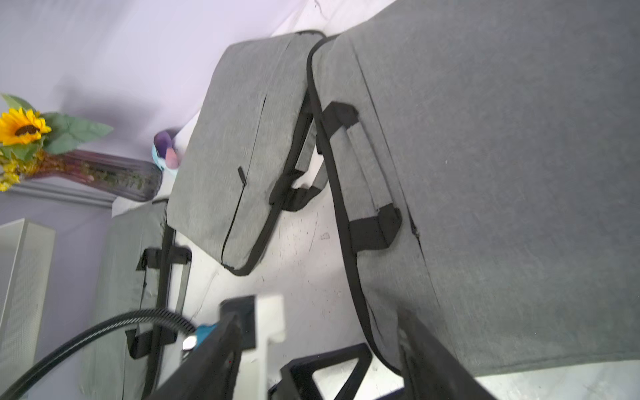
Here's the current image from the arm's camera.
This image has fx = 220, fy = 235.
<question>Between pixel (x=535, y=168) and pixel (x=198, y=304), what's the distance?
(A) 20.1 inches
(B) 9.8 inches</question>
<answer>A</answer>
<question>Compute the depth of pixel (x=176, y=268) in camera coordinates.
(A) 18.8 inches
(B) 32.5 inches</question>
<answer>A</answer>
<question>what's the real distance pixel (x=176, y=268) to pixel (x=462, y=315)
(A) 20.2 inches
(B) 38.6 inches</question>
<answer>A</answer>
<question>What's the camera's distance to pixel (x=462, y=315)?
(A) 78.6 inches
(B) 16.6 inches
(C) 7.7 inches
(D) 36.2 inches</question>
<answer>C</answer>
<question>please estimate depth for pixel (x=175, y=64)
(A) 12.4 inches
(B) 20.0 inches</question>
<answer>B</answer>
